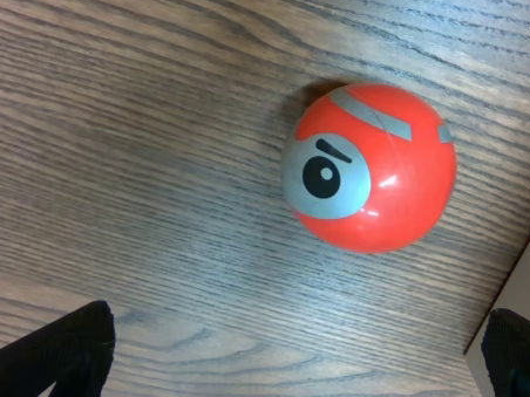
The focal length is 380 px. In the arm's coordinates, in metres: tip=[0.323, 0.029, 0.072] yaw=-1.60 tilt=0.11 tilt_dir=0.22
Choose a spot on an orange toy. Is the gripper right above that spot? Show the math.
Orange toy: pixel (368, 158)
Going straight down, the gripper lands at: (304, 200)
Gap right in the picture: about 0.018 m
Gap up in the picture: about 0.036 m
Picture right, in the arm's axes = (cos(yaw), sin(yaw)) = (cos(-1.60), sin(-1.60)) = (-0.029, -1.000)
Picture up, in the arm's axes = (-sin(yaw), cos(yaw)) = (1.000, -0.029)
Move = gap right * picture right + gap up * picture up = 0.018 * (-0.029, -1.000) + 0.036 * (1.000, -0.029) = (0.035, -0.019) m
Goal = tip + move = (0.323, 0.029) + (0.035, -0.019) = (0.358, 0.010) m
Distance to move = sqrt(0.035^2 + (-0.019)^2) = 0.040 m
Lined up (within 0.02 m)? 0.040 >= 0.02, so no
